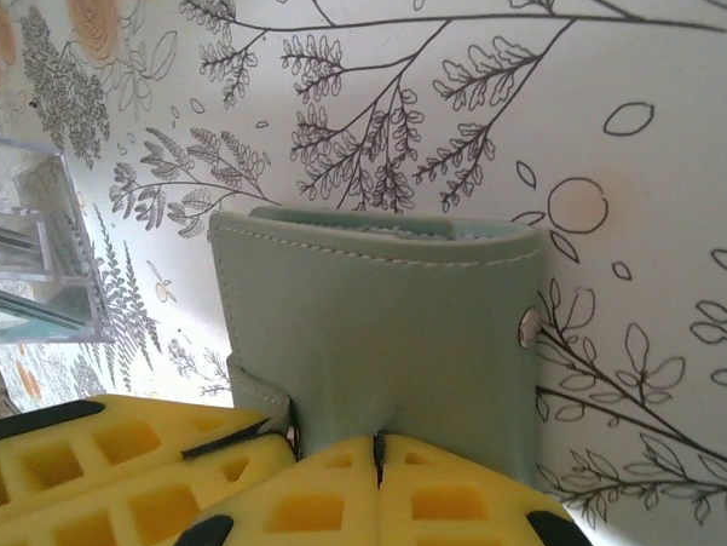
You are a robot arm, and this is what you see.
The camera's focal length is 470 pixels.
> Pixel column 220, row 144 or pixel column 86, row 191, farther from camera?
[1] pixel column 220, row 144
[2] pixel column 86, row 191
2
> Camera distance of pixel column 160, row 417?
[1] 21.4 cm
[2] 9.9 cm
2
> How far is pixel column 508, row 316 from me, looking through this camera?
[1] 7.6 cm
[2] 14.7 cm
1
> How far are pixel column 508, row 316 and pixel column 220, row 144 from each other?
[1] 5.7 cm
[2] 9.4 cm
2
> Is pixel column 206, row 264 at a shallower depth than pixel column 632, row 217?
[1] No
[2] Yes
1
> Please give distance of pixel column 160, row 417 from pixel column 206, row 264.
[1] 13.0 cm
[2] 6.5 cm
2
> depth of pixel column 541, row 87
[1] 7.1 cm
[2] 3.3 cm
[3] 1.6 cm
1
